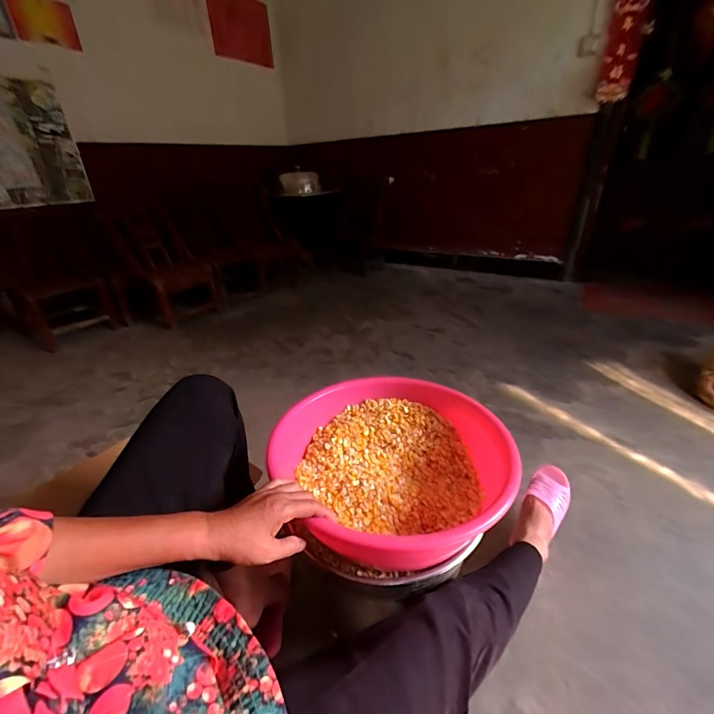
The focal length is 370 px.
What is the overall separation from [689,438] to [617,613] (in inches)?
27.16

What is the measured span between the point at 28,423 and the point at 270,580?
1.240 m

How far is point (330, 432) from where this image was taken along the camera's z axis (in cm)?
66.1

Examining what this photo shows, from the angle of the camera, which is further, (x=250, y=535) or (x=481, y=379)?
(x=481, y=379)

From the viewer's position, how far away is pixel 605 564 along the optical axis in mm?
750

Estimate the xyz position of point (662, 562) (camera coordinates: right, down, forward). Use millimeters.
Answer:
(627, 421, 751)

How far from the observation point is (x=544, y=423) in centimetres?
118.1

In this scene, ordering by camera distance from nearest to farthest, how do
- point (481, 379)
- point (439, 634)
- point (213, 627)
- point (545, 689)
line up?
point (213, 627)
point (439, 634)
point (545, 689)
point (481, 379)

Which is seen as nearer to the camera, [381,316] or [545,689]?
[545,689]

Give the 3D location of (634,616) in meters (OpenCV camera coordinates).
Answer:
(0.508, 0.474, 0.668)

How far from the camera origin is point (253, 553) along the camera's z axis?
380mm

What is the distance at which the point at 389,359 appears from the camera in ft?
5.248

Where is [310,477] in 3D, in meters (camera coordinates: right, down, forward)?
(-0.077, 0.199, 0.602)

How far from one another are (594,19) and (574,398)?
174.4 centimetres

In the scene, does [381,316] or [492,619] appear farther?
[381,316]

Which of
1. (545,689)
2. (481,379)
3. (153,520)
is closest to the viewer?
(153,520)

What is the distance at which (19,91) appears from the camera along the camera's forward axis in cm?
171.0

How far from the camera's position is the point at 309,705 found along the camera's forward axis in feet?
1.062

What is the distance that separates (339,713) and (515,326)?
1.738 metres

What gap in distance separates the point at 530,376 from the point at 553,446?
35.1 cm

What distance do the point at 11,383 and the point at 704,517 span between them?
2.334 m

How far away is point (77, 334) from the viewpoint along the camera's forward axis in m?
1.923

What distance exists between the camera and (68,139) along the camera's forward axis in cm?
194.2
